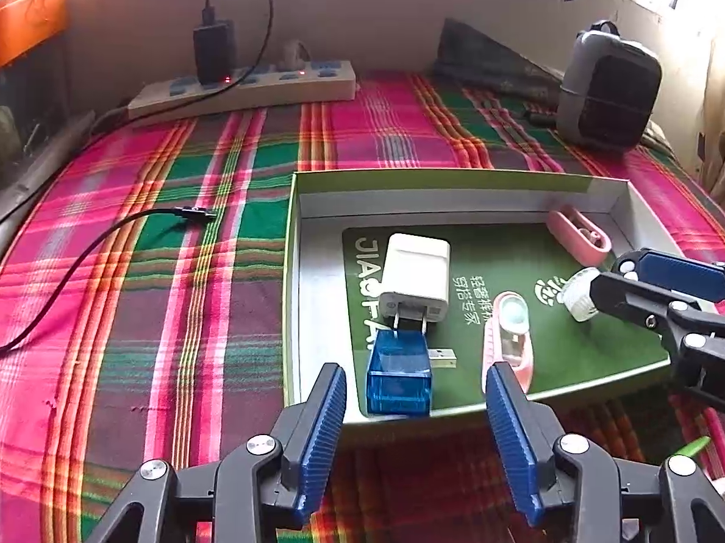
toward the power strip, the camera-relative depth direction for the white charger: farther
Vertical direction of the power strip from the white charger in the frame: up
Distance to the camera of the green box @ (344, 216), compared with the power strip: closer.
The vertical direction in the picture that takes the green box @ (344, 216) to the power strip is up.
